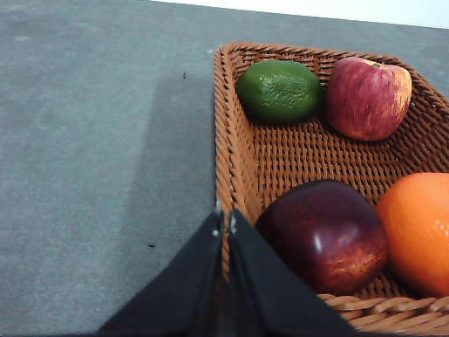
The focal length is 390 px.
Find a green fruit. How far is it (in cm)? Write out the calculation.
Position in the image: (279, 92)
Edges: (278, 60), (278, 122)
Span in the image = 122 - 60 = 62 px
Real span ~ 5.6 cm
Distance from the camera = focal length * real span / span in the image = 390 * 5.6 / 62 = 35.2 cm
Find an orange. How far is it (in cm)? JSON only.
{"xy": [438, 216], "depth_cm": 21.0}
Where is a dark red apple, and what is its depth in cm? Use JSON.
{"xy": [327, 234], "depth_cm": 19.1}
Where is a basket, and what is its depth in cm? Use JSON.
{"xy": [263, 160], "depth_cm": 32.6}
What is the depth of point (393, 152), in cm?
35.6
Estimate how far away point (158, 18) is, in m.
0.63
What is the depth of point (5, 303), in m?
0.21
